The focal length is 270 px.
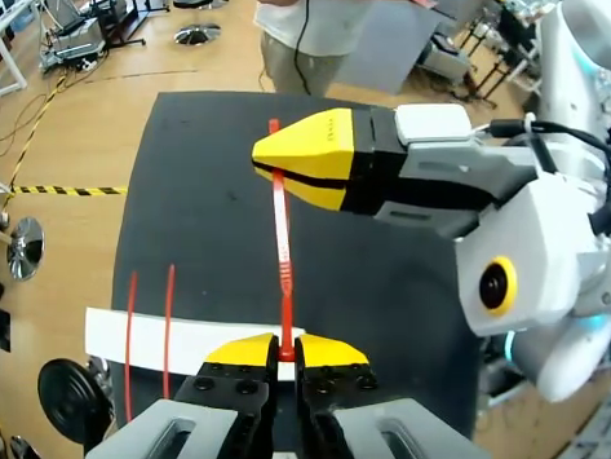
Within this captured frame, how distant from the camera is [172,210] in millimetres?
423

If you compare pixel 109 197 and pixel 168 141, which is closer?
pixel 168 141

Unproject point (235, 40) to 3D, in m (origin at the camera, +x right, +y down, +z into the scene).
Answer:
(-0.519, -1.446, 1.688)

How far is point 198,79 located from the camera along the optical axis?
1.488m

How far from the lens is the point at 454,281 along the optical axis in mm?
483

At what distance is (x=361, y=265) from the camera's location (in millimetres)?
456

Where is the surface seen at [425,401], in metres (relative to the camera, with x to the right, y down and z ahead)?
(0.224, 0.316, 0.396)

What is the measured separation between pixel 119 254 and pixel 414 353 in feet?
1.746

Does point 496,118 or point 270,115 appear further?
point 496,118

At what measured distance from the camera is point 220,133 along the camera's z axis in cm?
48.6

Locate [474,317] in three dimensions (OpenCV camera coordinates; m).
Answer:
(0.089, 0.047, 0.119)

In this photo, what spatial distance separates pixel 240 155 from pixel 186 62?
1.625 meters

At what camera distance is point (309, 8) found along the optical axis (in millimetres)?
491

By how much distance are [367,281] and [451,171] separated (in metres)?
0.364

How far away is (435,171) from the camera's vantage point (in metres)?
0.107

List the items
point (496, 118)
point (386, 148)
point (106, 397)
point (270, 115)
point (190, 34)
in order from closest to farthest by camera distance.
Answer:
point (386, 148), point (270, 115), point (106, 397), point (190, 34), point (496, 118)

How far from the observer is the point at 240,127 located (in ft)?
1.638

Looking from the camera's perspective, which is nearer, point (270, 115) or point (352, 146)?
point (352, 146)

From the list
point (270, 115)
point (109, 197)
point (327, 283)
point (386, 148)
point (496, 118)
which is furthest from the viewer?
point (496, 118)

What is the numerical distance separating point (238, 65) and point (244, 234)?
5.443ft

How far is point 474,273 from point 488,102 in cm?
283.3

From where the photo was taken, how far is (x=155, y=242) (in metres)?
0.400

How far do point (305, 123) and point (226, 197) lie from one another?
14.11 inches
